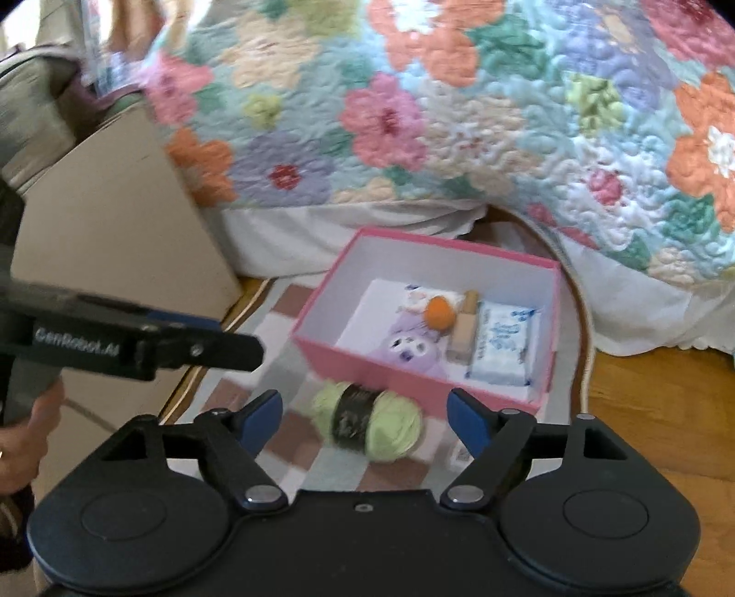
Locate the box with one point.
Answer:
(367, 367)

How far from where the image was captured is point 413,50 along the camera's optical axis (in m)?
0.287

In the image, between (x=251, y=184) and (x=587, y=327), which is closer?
(x=587, y=327)

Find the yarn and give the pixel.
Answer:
(394, 432)

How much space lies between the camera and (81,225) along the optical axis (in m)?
0.291

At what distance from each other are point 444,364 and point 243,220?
389 mm

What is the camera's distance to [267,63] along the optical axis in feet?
1.237

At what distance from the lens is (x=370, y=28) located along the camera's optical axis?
0.314m

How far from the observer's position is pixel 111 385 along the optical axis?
1.226ft

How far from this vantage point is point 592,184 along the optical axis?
28.4cm

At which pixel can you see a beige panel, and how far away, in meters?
[115,206], 0.328 meters

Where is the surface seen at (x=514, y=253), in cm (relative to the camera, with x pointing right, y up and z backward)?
(19.0, 8.3, -40.1)

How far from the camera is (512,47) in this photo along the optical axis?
0.224 meters

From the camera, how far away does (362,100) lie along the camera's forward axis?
1.350ft

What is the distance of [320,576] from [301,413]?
1.340 feet

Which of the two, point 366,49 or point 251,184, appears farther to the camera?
point 251,184

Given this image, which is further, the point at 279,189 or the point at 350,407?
the point at 279,189

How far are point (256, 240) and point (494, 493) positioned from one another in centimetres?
56.1

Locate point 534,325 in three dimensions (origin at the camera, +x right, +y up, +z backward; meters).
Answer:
(0.237, -0.007, -0.435)

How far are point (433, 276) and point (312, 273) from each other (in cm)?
21.2
